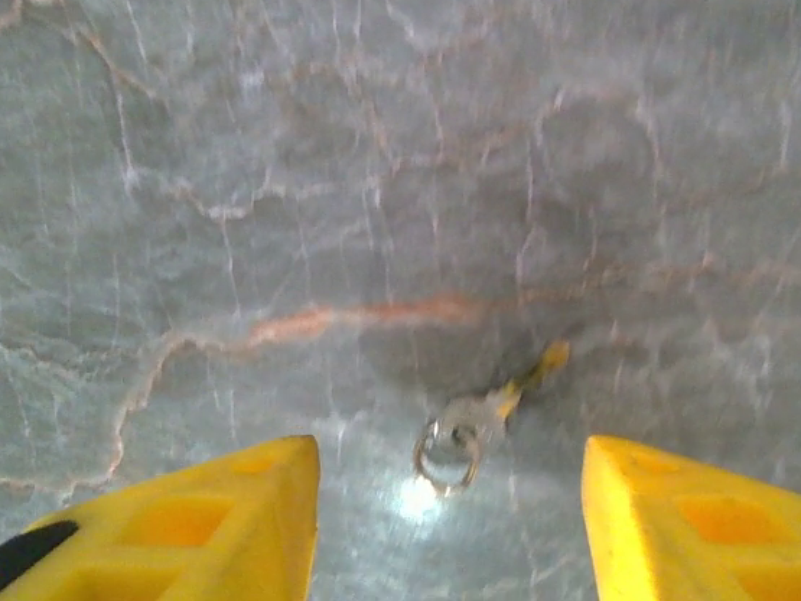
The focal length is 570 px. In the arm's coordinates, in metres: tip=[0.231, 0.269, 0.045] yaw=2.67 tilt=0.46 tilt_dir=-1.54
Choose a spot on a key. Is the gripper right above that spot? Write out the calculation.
Key: at (491, 409)
Spot straight below the gripper: (484, 405)
Error right in the picture ≈ 0.003 m
Error up in the picture ≈ -0.001 m
Picture right, in the arm's axes = (cos(yaw), sin(yaw)) = (cos(2.67), sin(2.67)) = (-0.891, 0.454)
Picture up, in the arm's axes = (-sin(yaw), cos(yaw)) = (-0.454, -0.891)
Move = error right × picture right + error up × picture up = 0.003 × (-0.891, 0.454) + (-0.001) × (-0.454, -0.891) = (-0.002, 0.002) m
Goal = tip + move = (0.231, 0.269) + (-0.002, 0.002) = (0.229, 0.271) m
Distance to move = √((-0.002)² + 0.002²) = 0.003 m
Lined up (within 0.02 m)? 0.003 < 0.02, so yes
